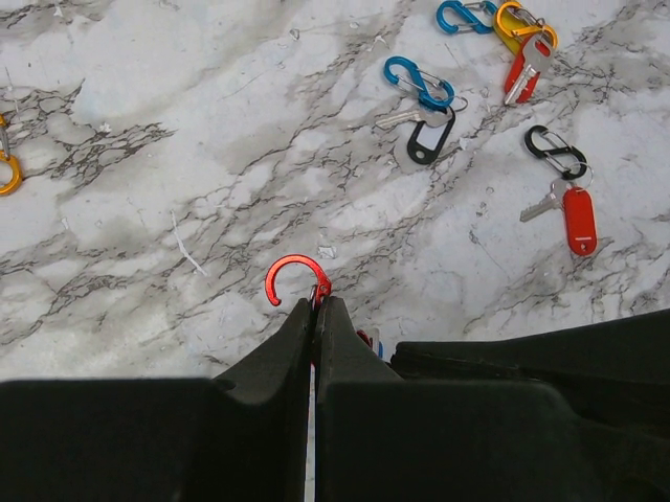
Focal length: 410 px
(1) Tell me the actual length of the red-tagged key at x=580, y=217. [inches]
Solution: approximately 2 inches
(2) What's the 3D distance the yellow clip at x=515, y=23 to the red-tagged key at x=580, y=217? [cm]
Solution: approximately 15 centimetres
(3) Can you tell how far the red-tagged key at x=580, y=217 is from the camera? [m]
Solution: approximately 0.29 metres
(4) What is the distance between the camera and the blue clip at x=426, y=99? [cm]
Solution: approximately 27 centimetres
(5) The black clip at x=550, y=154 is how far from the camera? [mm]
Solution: approximately 286 millimetres
